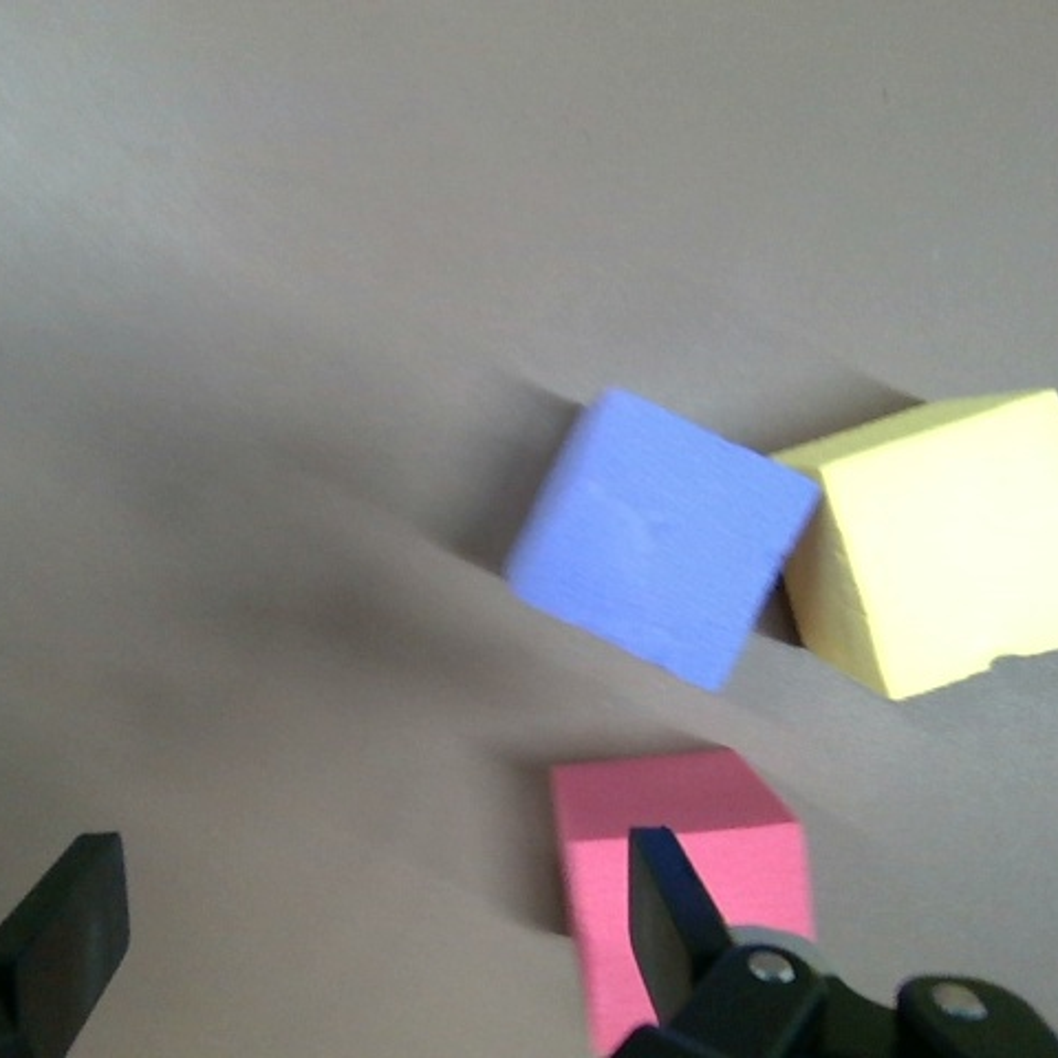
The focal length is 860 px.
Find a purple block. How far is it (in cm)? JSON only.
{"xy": [662, 530], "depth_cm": 21.5}
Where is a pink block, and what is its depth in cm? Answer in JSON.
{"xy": [741, 836], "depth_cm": 22.7}
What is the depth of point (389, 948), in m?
0.290
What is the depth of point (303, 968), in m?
0.293
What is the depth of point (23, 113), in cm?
28.2
